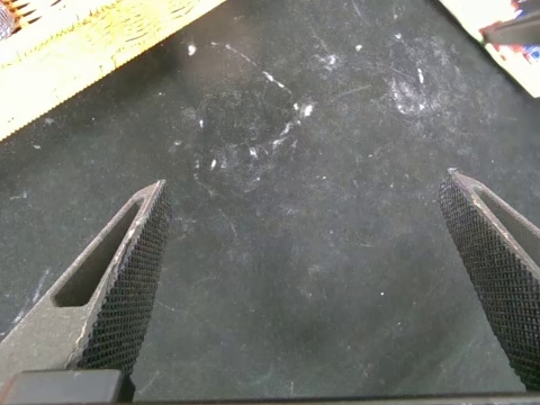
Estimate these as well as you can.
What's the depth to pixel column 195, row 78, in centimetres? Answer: 24.9 cm
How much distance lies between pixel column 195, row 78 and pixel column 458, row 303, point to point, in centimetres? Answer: 25.4 cm
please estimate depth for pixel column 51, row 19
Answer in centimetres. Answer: 16.9 cm
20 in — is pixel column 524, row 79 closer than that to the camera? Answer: yes
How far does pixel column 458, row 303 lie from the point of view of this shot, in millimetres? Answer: 272 mm
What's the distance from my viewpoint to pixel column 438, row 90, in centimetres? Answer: 28.8 cm
